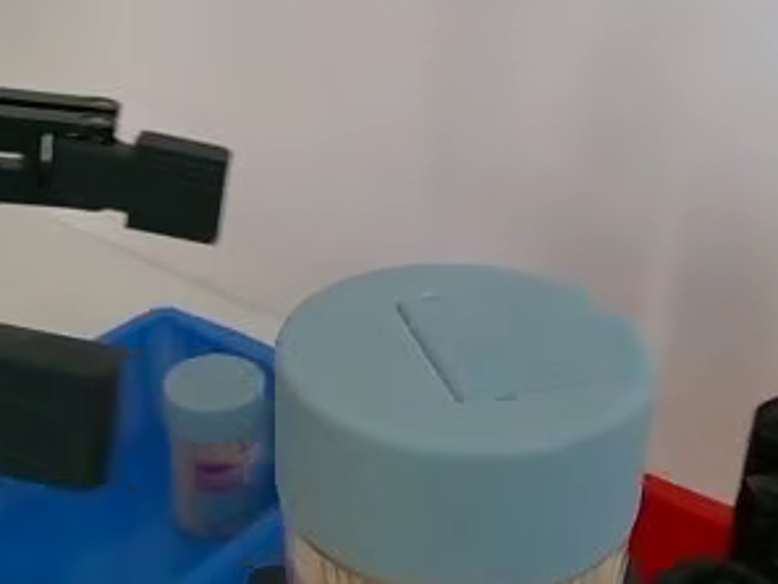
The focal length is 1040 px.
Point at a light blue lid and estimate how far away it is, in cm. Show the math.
Location: (464, 407)
Endpoints: (276, 430), (648, 430)
Span in the image = 648 - 276 = 372 px
Actual span ~ 4.2 cm
Depth = focal length * actual span / span in the image = 1040 * 4.2 / 372 = 11.7 cm
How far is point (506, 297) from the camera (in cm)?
13.2
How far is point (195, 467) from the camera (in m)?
0.498
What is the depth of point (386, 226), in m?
0.638
